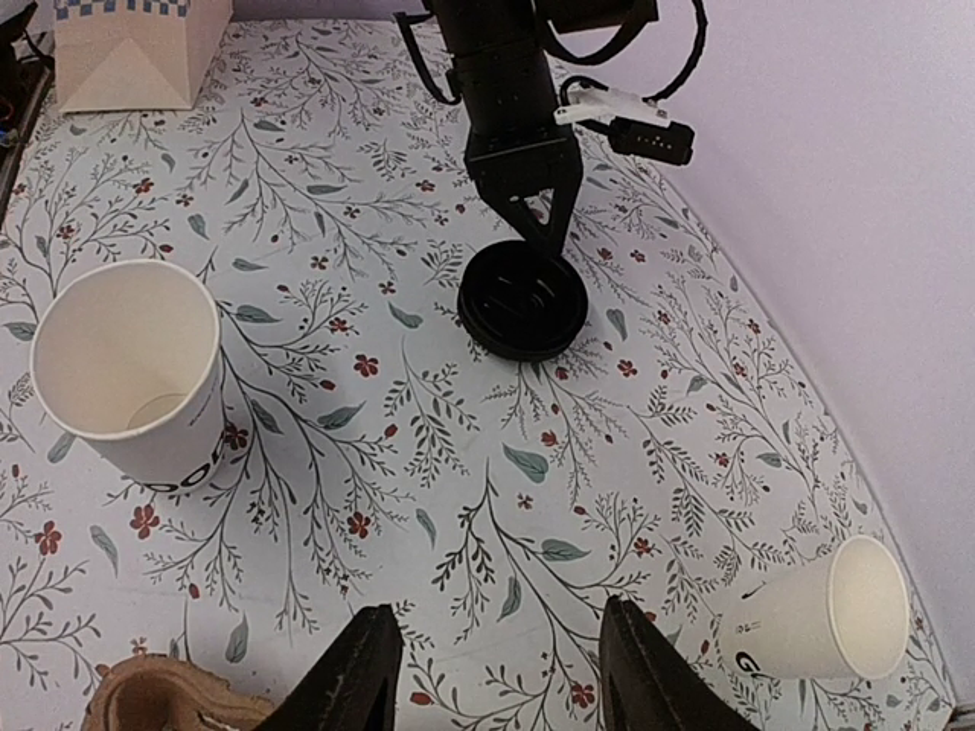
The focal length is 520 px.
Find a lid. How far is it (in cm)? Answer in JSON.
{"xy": [523, 302], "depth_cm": 36.7}
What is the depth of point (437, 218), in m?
0.42
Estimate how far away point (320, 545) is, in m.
0.26
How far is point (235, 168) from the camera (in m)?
0.39
